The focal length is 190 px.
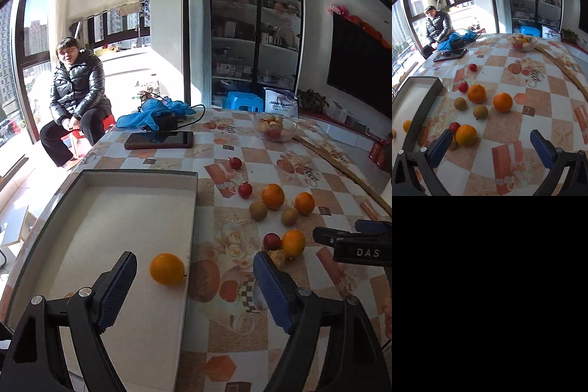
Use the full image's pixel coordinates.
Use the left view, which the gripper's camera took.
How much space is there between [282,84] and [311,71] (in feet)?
1.59

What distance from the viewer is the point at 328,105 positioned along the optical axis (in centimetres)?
164.3

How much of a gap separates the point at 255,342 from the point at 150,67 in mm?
1719

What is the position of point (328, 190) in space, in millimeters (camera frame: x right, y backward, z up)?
(271, -311, 16)

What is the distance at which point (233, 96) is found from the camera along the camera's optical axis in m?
1.38

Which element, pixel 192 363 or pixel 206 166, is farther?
pixel 206 166

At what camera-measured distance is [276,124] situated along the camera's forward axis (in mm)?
420

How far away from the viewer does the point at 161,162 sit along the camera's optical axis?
36.0 centimetres

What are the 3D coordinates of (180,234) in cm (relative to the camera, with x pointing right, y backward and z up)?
(-2.0, -23.4, -4.9)

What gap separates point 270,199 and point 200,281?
15.1 centimetres

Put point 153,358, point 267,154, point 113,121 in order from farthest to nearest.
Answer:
point 113,121, point 267,154, point 153,358

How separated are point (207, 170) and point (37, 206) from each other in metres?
1.35

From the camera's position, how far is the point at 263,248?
221 millimetres

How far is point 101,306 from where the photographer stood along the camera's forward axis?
6.0 cm

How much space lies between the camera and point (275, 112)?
1.50 metres

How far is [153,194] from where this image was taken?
0.29m

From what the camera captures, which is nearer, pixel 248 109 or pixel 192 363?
pixel 192 363
